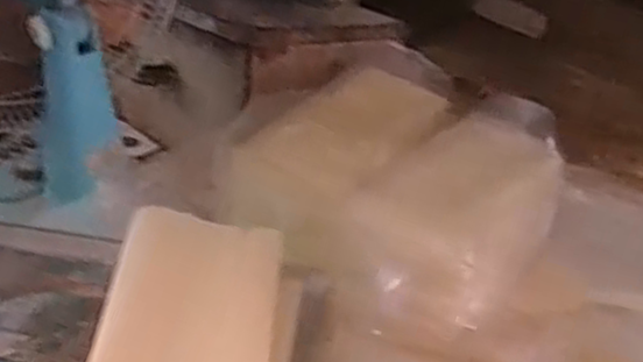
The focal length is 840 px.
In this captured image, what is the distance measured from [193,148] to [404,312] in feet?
1.127

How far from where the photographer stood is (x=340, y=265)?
796 millimetres

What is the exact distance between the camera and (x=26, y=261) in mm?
715

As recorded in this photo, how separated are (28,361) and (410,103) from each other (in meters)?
0.507

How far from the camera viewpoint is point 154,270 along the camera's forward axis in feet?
1.916

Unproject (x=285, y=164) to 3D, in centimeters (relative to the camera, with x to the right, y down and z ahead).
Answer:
(-3.5, -1.5, 83.3)

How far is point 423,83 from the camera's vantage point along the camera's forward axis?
994 millimetres

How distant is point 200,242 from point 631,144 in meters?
0.796

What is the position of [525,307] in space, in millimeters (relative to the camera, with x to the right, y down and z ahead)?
(199, 124, 814)

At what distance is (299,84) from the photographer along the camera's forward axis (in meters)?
1.016

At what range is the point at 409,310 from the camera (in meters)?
0.741

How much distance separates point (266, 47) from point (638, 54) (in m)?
0.788

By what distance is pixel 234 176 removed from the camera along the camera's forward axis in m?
0.860

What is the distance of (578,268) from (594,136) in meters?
0.400

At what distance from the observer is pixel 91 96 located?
82.0 centimetres

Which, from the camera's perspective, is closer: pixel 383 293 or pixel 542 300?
pixel 383 293

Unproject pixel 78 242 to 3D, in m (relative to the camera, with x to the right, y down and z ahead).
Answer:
(-0.220, 0.056, 0.755)

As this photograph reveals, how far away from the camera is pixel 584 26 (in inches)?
59.54

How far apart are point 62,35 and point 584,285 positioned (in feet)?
1.843
